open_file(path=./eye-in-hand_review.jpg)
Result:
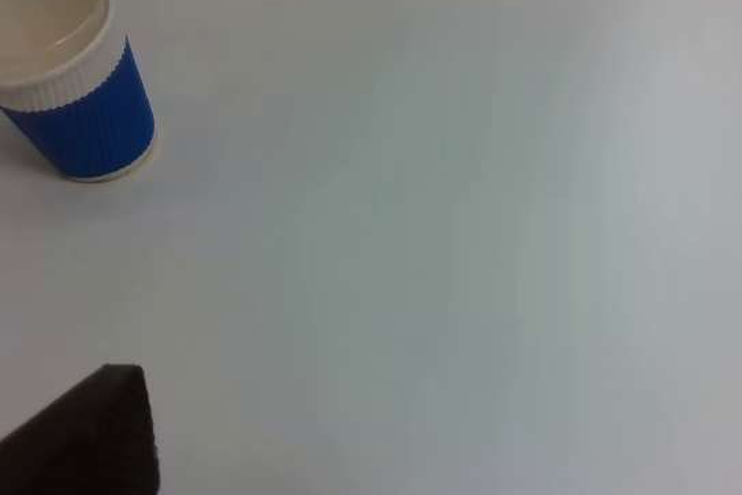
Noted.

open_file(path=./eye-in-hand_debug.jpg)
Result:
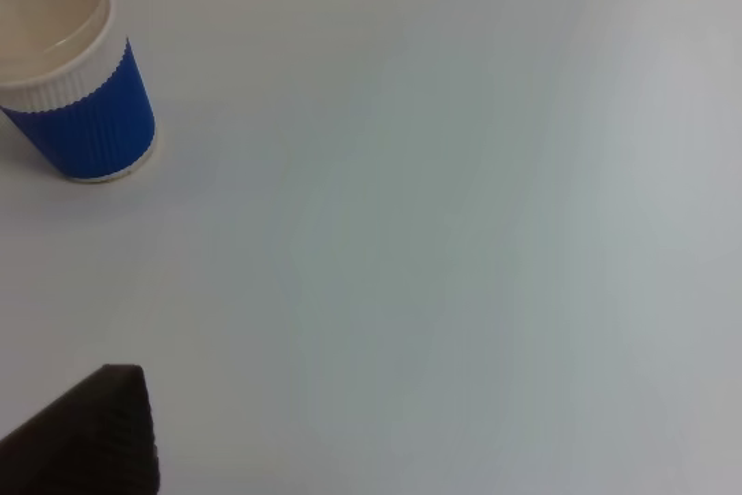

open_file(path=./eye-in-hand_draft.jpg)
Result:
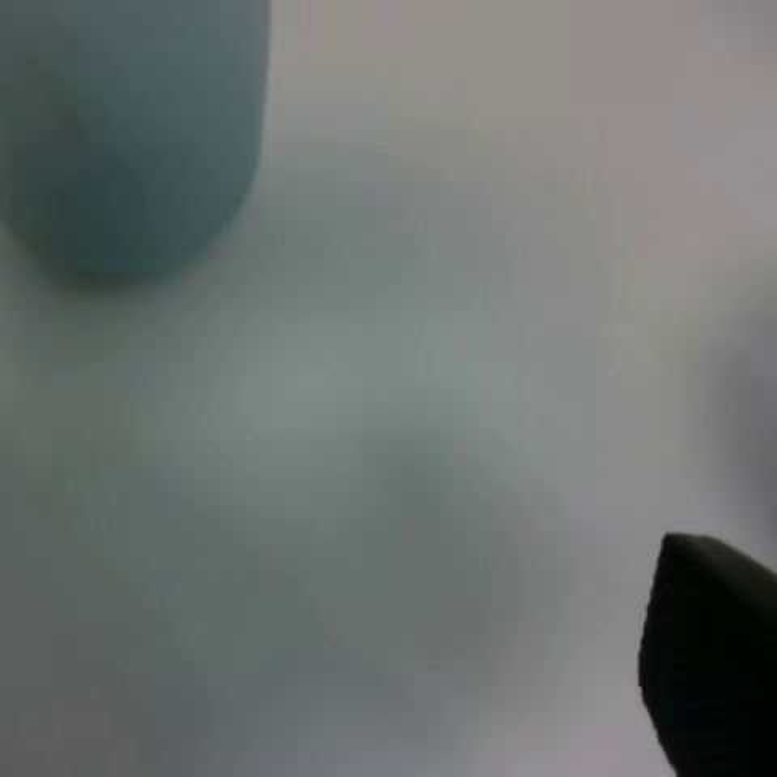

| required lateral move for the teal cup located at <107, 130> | left |
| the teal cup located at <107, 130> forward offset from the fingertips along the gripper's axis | 0.081 meters |
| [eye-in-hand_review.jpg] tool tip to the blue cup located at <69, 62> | 0.321 meters |
